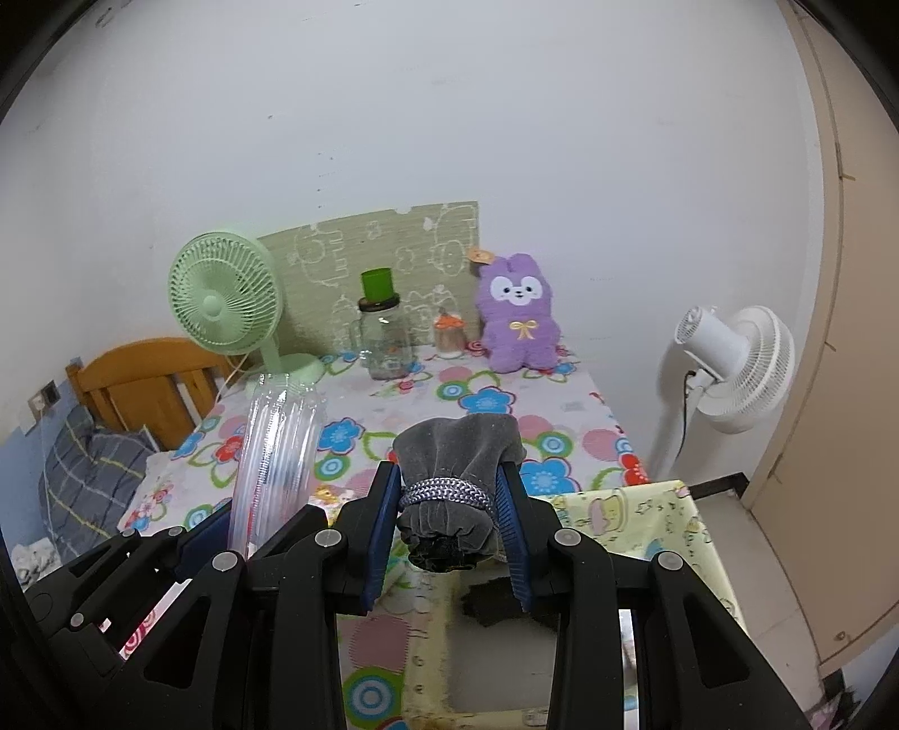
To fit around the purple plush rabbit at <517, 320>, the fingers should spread 12.0 cm.
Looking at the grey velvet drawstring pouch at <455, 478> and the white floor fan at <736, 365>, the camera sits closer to the grey velvet drawstring pouch.
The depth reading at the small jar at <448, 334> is 62.1 cm.
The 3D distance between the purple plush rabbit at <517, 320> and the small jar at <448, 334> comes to 13.1 cm.
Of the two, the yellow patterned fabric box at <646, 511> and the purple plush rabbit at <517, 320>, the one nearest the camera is the yellow patterned fabric box.
